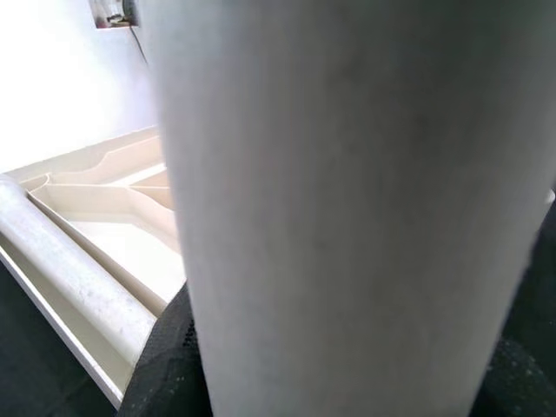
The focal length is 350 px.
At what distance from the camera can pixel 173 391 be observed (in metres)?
0.06

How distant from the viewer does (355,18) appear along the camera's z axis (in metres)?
0.04

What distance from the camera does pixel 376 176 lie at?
1.79 inches

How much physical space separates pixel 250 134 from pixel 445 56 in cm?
2.5

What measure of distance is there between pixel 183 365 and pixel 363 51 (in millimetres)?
56

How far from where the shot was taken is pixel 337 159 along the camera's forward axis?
0.04 metres

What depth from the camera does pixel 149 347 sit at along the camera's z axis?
0.06m

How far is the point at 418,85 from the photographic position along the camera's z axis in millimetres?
41

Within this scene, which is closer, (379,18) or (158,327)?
(379,18)

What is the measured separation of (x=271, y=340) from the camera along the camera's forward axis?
5.8 centimetres

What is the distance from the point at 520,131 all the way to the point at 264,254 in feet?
0.13

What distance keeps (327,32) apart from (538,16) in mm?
24

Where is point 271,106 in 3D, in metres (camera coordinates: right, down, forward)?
(-0.001, -0.012, 0.044)

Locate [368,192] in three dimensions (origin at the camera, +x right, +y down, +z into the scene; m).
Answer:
(0.012, -0.002, 0.046)

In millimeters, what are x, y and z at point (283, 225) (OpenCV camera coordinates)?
(1, 3, 50)

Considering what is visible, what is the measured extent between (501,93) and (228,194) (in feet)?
0.12

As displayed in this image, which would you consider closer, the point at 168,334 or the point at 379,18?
the point at 379,18

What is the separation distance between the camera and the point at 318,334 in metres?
0.06

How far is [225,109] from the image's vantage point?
4.6cm

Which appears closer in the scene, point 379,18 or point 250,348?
point 379,18
